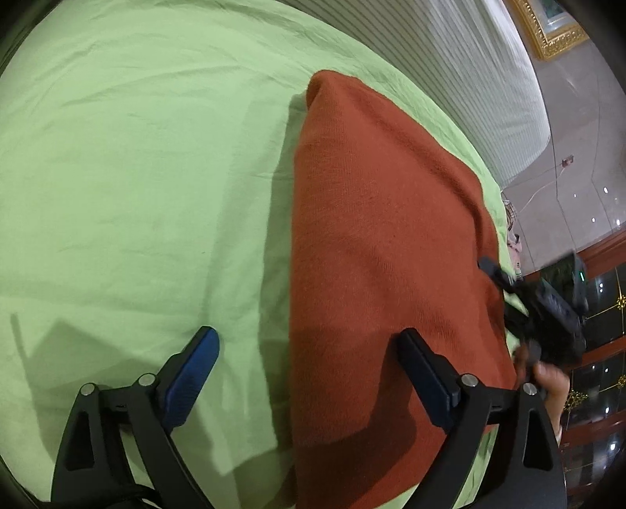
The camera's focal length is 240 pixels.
Point (x=163, y=261) is how far from the camera?
Answer:
The distance from the camera to point (x=163, y=261) comes out to 3.7 inches.
Is a wrinkled light-green bed sheet in the frame?
Answer:
Yes
Tell me the distance from the viewpoint to point (x=461, y=103).
Answer:
Point (x=461, y=103) appears at a camera distance of 11.5 inches.
